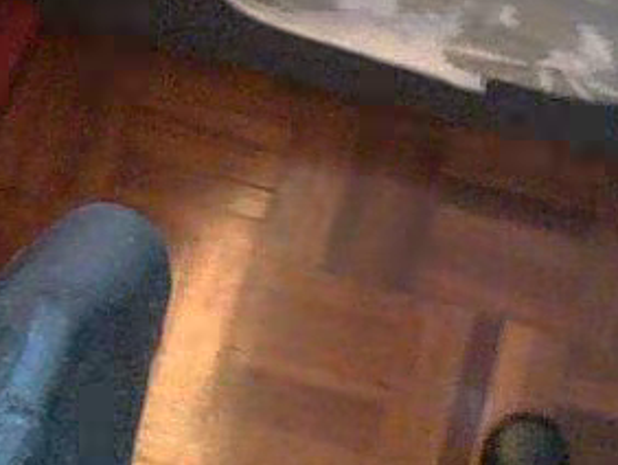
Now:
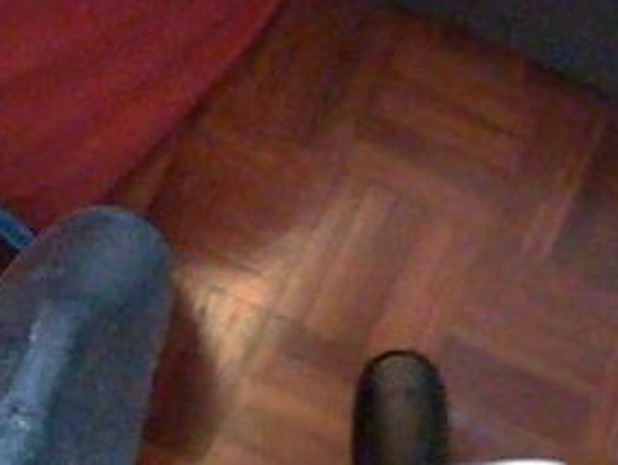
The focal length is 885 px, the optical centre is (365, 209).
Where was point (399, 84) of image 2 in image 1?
[152, 118]
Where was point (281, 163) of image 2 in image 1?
[48, 218]
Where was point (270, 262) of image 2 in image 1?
hidden
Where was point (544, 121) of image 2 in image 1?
[299, 130]
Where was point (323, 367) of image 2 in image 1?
hidden
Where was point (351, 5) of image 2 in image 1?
[93, 48]
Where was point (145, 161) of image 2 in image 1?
out of view
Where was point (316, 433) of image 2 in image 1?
out of view
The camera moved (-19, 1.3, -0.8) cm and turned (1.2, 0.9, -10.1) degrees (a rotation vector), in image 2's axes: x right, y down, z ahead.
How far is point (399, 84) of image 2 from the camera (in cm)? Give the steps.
Match in image 1: (152, 118)
Lens distortion: small
Corrected for the turn = (152, 118) rotated by (-1.2, -0.9, 10.1) degrees = (156, 99)
Shift in x = 156 - 399 = -243 px
Pixels from centre = 156 - 365 = -209 px
Depth = (focal length * move right - pixels from centre * move ahead) / shift = (885 * (-19) - (-209) * (-0.8)) / (-243) = (-16815 - 167.2) / (-243) = -16982.2 / (-243) = 69.9 cm
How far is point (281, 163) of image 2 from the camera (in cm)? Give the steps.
Match in image 1: (48, 218)
Lens distortion: small
Corrected for the turn = (48, 218) rotated by (-1.2, -0.9, 10.1) degrees = (34, 179)
Shift in x = 34 - 281 = -247 px
Pixels from centre = 34 - 365 = -331 px
Depth = (focal length * move right - pixels from centre * move ahead) / shift = (885 * (-19) - (-331) * (-0.8)) / (-247) = (-16815 - 264.8) / (-247) = -17079.8 / (-247) = 69.1 cm
